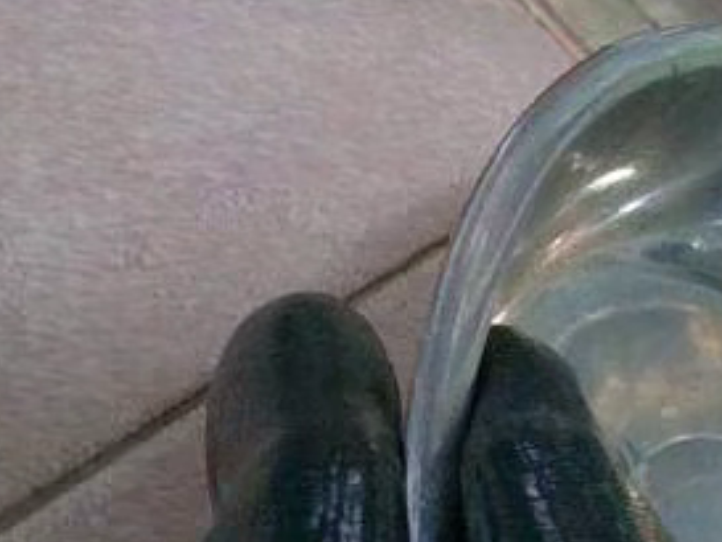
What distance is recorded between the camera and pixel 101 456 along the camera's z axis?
0.12 metres

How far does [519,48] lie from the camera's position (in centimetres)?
21.2

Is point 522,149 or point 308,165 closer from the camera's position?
point 522,149

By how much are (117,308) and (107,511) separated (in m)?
0.03

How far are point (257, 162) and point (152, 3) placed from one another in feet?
0.10

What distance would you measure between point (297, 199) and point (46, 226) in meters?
0.04

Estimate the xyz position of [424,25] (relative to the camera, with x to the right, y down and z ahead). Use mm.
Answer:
(11, -45, 200)

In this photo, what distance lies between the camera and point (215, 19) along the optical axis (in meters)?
0.17

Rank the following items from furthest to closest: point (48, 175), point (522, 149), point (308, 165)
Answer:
point (308, 165)
point (48, 175)
point (522, 149)

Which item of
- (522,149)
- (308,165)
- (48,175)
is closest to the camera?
(522,149)

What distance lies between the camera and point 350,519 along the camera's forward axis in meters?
0.06

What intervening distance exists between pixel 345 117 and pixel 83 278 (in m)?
0.06

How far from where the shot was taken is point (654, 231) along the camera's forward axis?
0.526 feet

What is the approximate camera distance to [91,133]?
14.7 centimetres

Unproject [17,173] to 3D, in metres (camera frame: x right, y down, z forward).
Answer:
(-0.045, -0.013, 0.137)

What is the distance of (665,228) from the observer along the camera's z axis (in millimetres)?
161

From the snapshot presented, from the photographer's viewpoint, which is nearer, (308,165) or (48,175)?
(48,175)

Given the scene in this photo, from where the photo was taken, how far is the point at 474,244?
91 mm

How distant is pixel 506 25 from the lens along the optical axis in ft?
0.70

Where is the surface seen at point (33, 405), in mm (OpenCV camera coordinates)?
(-38, 16, 121)

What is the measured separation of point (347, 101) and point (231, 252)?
4.2 cm

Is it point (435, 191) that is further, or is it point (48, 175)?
point (435, 191)
